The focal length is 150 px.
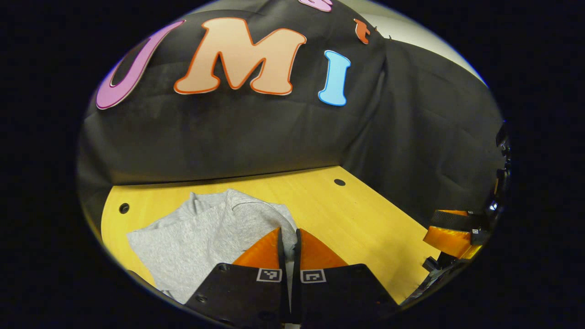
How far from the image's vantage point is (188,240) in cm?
19.5

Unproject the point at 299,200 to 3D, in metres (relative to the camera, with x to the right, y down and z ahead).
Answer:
(0.018, 0.112, 0.433)

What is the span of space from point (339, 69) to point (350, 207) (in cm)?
54.6

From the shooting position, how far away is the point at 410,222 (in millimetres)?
374

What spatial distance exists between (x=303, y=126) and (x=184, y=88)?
38.3 centimetres

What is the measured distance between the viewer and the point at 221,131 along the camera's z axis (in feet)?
1.14

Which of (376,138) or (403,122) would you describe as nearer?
(403,122)

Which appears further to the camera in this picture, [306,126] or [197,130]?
[306,126]

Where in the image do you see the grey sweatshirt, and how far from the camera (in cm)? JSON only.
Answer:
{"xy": [192, 237], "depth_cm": 20.3}

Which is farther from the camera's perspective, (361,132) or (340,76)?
(361,132)

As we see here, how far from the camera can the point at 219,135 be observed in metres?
0.35

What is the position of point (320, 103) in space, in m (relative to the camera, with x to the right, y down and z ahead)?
(0.091, -0.247, 0.445)

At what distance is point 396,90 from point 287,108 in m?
0.53

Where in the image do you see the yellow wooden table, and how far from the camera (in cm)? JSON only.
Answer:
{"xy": [356, 219], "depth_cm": 38.9}

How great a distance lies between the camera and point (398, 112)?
1.591ft

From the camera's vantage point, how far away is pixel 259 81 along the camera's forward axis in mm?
313

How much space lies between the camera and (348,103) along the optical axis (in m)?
0.49

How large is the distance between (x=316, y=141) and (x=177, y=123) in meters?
0.46

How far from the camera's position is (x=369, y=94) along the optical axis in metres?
0.52
